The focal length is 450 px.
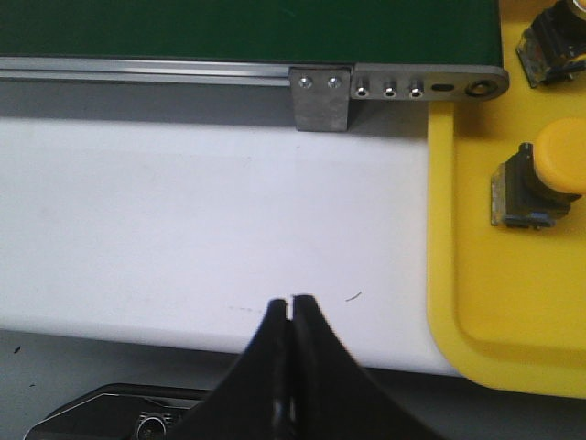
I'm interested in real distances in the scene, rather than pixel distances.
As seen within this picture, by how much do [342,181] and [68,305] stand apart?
0.187 meters

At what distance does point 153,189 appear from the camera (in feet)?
0.982

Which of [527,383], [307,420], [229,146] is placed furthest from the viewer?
[229,146]

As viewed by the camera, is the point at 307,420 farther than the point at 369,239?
No

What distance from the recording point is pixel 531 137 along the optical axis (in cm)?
29.0

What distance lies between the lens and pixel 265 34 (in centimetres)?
24.5

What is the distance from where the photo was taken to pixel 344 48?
24.0cm

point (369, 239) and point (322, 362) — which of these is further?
point (369, 239)

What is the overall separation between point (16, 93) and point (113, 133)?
8.4 centimetres

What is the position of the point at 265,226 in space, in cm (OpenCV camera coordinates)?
(-1.5, 1.1, 28.6)

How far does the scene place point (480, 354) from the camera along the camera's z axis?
228mm

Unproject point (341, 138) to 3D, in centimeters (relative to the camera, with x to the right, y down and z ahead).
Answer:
(3.4, -4.7, 30.1)

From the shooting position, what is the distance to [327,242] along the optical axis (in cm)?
27.9

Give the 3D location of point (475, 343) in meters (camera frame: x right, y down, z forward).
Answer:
(0.101, 0.073, 0.248)

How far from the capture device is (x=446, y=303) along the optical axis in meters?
0.236

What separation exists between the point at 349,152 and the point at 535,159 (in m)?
0.115

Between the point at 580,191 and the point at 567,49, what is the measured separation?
4.34 inches

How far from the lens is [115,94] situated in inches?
12.73

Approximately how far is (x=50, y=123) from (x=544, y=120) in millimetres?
333

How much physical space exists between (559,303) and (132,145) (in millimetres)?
283

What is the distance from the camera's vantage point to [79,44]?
25.0cm

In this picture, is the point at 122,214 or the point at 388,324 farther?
the point at 122,214

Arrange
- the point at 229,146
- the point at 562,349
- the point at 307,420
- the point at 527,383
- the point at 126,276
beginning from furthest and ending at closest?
the point at 229,146 → the point at 126,276 → the point at 562,349 → the point at 527,383 → the point at 307,420
